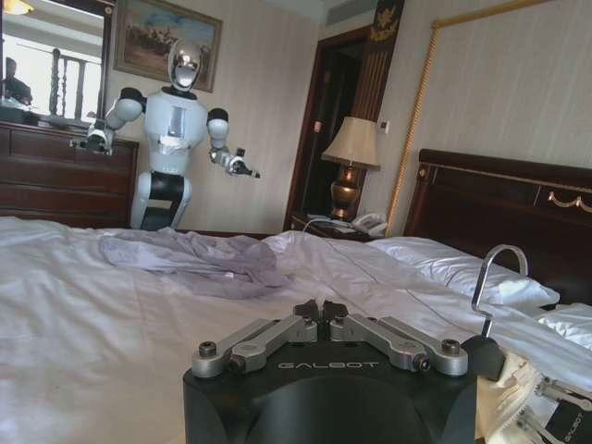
### What's the camera depth reading for the point at (226,207)?
11.9 feet

### Does the point at (139,71) or the point at (24,138) sit farther from the camera?
the point at (139,71)

### Checking: how far is the point at (29,297) from my camera right now?
2.7 feet

### What distance separates the point at (58,54) from the point at (226,207)?
5.9 feet

### Is the distance from the camera to the point at (312,53) smaller than the distance from the camera to the point at (47,108)? Answer yes or no.
no

